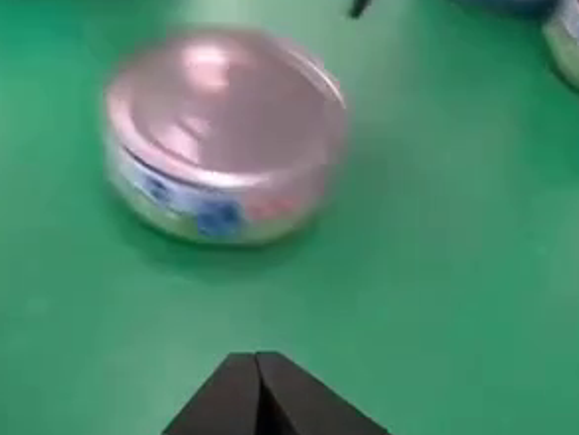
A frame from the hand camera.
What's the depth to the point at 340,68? Looks like 11.9 inches.
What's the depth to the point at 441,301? Looks like 8.8 inches.
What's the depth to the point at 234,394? Looks like 3.3 inches.
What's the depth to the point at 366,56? Looks like 12.3 inches.
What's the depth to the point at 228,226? Looks like 8.4 inches.
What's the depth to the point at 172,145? Looks like 8.1 inches.
